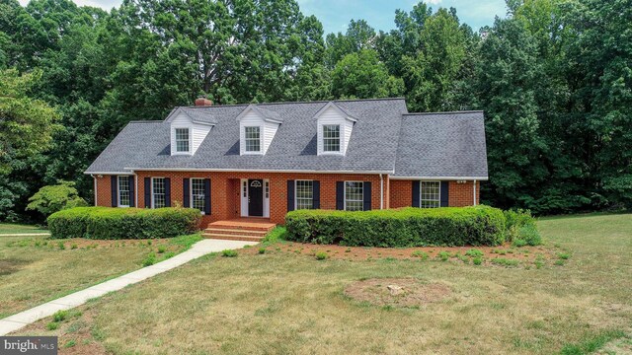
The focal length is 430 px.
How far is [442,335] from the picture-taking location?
25.2 ft

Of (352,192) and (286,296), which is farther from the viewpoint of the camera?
(352,192)

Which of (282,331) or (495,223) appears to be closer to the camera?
(282,331)

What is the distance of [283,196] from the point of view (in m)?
19.7

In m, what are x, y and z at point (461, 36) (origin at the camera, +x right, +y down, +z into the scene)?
(12.70, -12.27, 37.38)

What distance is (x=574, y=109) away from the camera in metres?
29.7

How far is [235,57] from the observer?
31.2 meters

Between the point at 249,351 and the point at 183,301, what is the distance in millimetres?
3238

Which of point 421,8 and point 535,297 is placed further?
point 421,8

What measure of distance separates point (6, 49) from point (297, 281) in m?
36.3

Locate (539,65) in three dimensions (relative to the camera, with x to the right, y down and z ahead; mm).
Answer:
(14549, -7291, 27875)

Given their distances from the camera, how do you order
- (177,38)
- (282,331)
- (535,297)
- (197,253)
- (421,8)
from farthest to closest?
(421,8), (177,38), (197,253), (535,297), (282,331)

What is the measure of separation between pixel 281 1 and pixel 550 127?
21.8 meters

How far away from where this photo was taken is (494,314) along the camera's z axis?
8664 millimetres

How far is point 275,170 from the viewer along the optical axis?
19.4 metres

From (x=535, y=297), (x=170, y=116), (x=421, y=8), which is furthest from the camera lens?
(x=421, y=8)

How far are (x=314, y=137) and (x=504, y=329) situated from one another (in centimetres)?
1431

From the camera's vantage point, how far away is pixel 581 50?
28.0 m

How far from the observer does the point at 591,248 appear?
14992mm

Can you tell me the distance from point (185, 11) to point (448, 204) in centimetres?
2311

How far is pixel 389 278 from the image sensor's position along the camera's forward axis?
1130 cm

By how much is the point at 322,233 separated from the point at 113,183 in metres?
13.4

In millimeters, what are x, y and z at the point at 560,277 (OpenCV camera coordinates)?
(6447, 2644, 11305)
